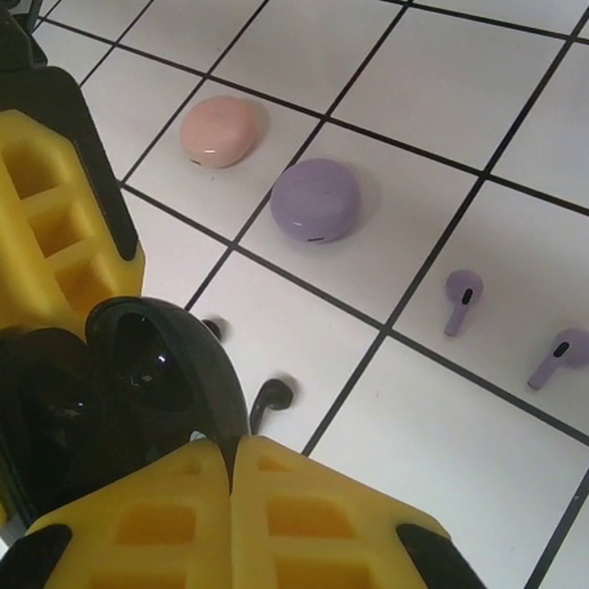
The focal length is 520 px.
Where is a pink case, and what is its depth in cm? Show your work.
Pixel: (220, 130)
Endpoints: (180, 131), (256, 131)
Apparent span = 256 - 180 = 76 px
True span ≈ 4.9 cm
Depth = focal length × true span / apparent span = 520 × 4.9 / 76 = 33.5 cm
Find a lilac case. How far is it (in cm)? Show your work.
Pixel: (315, 199)
Endpoints: (269, 200), (360, 200)
Apparent span = 360 - 269 = 91 px
True span ≈ 4.9 cm
Depth = focal length × true span / apparent span = 520 × 4.9 / 91 = 28.0 cm
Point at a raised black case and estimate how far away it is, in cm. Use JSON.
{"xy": [107, 397], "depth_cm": 9.0}
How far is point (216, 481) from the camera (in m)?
0.074
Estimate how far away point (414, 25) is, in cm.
33.1
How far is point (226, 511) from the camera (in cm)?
6.6
